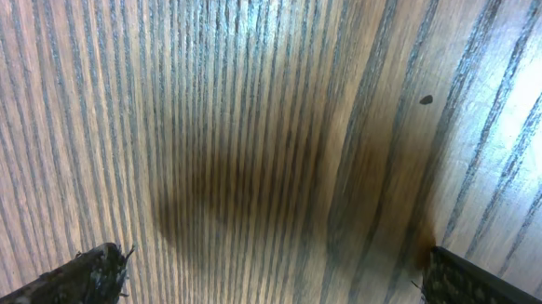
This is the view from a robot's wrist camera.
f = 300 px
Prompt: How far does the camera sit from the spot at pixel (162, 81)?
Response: Approximately 3.7 inches.

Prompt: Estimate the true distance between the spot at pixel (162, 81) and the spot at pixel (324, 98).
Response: Approximately 2.0 inches.

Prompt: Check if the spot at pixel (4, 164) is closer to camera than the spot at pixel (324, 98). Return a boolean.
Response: False

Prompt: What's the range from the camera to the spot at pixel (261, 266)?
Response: Approximately 4.5 inches.

